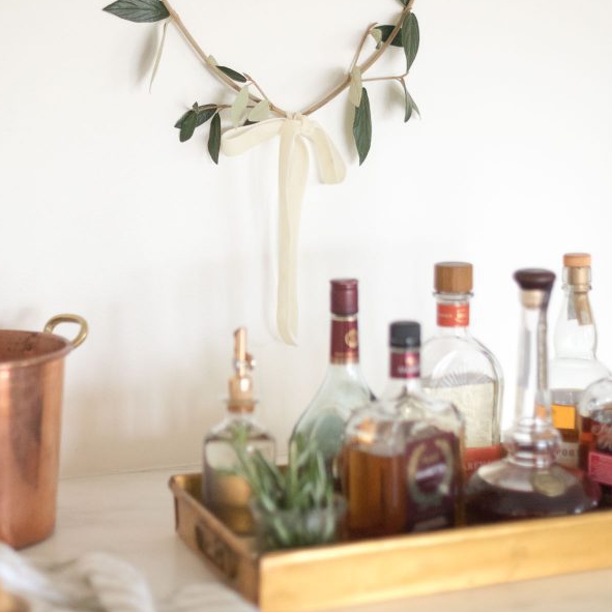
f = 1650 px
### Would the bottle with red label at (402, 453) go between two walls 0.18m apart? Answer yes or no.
yes

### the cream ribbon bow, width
0.15m

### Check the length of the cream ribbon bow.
0.26m

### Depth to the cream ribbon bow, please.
1.93m

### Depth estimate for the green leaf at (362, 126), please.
1.96m

